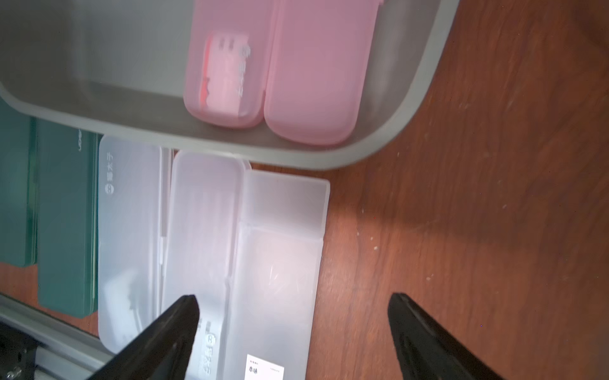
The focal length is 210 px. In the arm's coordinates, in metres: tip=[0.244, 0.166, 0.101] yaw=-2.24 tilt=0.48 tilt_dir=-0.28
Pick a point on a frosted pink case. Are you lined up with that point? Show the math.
Frosted pink case: at (324, 32)
Spot straight below the gripper: (319, 247)
Error right in the image ≈ 0.006 m
Error up in the image ≈ 0.155 m
Image right, in the arm's axes = (cos(yaw), sin(yaw)) = (cos(-2.24), sin(-2.24)) = (-0.620, -0.784)
Image up, in the arm's axes = (-sin(yaw), cos(yaw)) = (0.784, -0.620)
Move = error right × image right + error up × image up = 0.006 × (-0.620, -0.784) + 0.155 × (0.784, -0.620) = (0.118, -0.101) m
Target = tip + move = (0.244, 0.166) + (0.118, -0.101) = (0.362, 0.065) m
Length of the move = √(0.118² + (-0.101)²) = 0.155 m
Lined up (within 0.02 m)? 0.155 ≥ 0.02, so no
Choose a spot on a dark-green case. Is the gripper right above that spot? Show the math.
Dark-green case: at (68, 147)
Spot straight below the gripper: (319, 247)
Error right in the image ≈ -0.248 m
Error up in the image ≈ 0.086 m
Image right, in the arm's axes = (cos(yaw), sin(yaw)) = (cos(-2.24), sin(-2.24)) = (-0.620, -0.784)
Image up, in the arm's axes = (-sin(yaw), cos(yaw)) = (0.784, -0.620)
Move = error right × image right + error up × image up = -0.248 × (-0.620, -0.784) + 0.086 × (0.784, -0.620) = (0.221, 0.141) m
Target = tip + move = (0.244, 0.166) + (0.221, 0.141) = (0.465, 0.307) m
Length of the move = √(0.221² + 0.141²) = 0.262 m
Lined up (within 0.02 m)? 0.262 ≥ 0.02, so no
